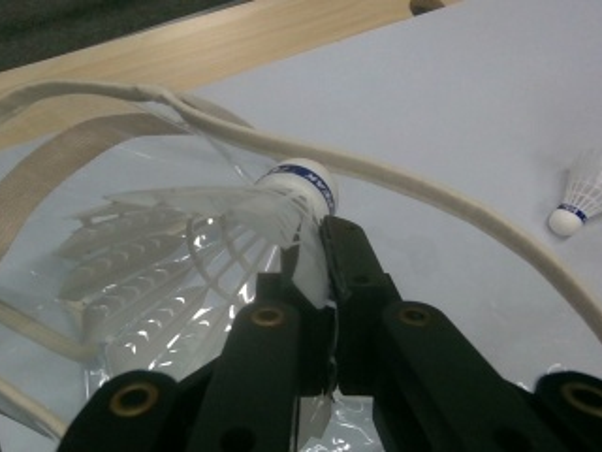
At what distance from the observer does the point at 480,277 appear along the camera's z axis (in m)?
0.369

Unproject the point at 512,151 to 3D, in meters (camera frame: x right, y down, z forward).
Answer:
(0.215, -0.076, 0.427)

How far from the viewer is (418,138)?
41.1cm

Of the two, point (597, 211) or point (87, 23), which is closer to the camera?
point (597, 211)

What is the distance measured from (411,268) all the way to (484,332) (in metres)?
0.080

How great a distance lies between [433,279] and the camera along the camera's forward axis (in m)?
0.361

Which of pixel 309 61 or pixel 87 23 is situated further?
pixel 87 23

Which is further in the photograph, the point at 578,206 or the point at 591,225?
the point at 591,225

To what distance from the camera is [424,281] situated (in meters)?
0.359

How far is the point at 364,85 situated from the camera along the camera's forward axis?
16.61 inches

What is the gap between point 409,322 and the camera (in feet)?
0.238

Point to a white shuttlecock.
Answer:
[294, 189]

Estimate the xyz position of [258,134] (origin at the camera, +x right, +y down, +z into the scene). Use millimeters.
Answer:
(-17, -36, 163)

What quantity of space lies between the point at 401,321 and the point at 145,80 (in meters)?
0.406

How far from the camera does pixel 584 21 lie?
51.6 cm

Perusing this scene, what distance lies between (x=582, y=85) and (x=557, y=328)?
0.288 m

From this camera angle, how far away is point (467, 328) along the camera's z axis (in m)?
0.350

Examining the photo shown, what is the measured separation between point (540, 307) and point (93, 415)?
39.9 centimetres
